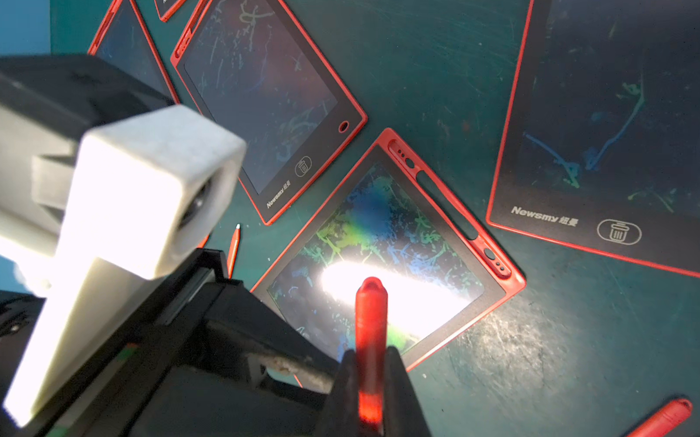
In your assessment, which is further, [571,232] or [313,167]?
[313,167]

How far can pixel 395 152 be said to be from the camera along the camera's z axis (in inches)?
8.99

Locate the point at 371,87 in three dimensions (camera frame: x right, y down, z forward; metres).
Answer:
(0.018, -0.099, 0.232)

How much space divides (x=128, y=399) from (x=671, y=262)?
0.836 ft

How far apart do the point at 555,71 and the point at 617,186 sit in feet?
0.247

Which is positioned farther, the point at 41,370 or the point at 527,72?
the point at 527,72

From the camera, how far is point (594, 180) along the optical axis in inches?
6.72

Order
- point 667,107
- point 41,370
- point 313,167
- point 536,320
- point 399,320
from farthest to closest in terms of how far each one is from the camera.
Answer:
point 313,167
point 399,320
point 536,320
point 667,107
point 41,370

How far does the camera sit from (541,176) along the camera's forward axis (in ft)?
0.600

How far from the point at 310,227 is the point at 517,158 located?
0.579 ft

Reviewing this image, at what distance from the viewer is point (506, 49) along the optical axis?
185 millimetres

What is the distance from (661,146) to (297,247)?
267 millimetres

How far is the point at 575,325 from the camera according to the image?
0.184 metres

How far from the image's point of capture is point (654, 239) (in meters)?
0.161

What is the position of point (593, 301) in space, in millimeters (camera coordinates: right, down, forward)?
(153, 48, 178)

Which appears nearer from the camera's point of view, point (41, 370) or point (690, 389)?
point (41, 370)

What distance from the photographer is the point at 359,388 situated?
0.096m

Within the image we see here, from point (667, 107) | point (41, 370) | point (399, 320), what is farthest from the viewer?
point (399, 320)

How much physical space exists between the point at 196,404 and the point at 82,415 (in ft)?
0.083

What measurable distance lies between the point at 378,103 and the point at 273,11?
137 millimetres

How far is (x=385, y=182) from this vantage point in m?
0.234

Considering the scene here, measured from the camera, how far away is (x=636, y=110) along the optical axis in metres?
0.158

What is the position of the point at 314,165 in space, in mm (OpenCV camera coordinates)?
(-31, -46, 264)
